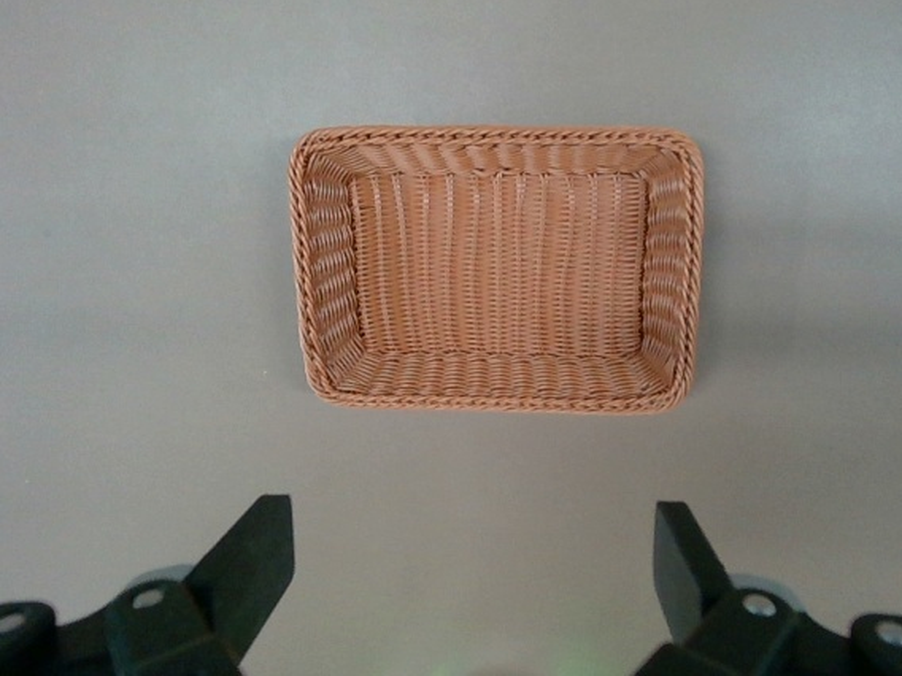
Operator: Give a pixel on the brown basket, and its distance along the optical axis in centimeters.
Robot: (683, 280), 52.2 centimetres
